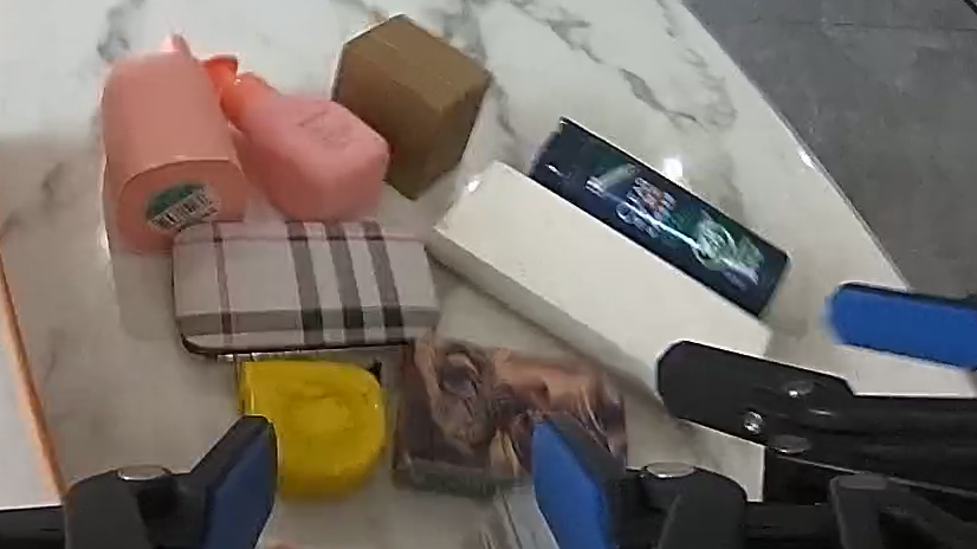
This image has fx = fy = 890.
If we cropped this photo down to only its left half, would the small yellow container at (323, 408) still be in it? yes
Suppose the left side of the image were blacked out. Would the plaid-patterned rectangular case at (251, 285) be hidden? yes
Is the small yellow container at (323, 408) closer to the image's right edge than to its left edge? no
